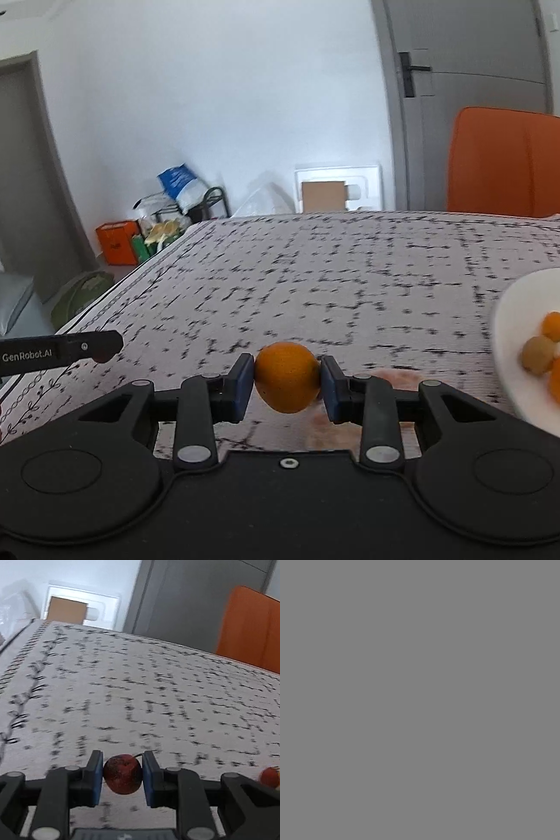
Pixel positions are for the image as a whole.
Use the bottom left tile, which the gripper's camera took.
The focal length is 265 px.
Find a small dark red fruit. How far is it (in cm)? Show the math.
Position in the image: (123, 777)
Endpoints: (123, 754), (123, 795)
Size in the image = 795 − 754 = 41 px
Actual size ≈ 2.1 cm
Distance from the camera = focal length × actual size / size in the image = 265 × 2.1 / 41 = 13.6 cm
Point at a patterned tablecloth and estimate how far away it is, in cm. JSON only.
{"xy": [126, 688], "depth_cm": 32.0}
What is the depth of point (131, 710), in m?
0.282
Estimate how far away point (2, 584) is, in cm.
150.3
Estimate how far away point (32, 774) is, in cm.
18.5
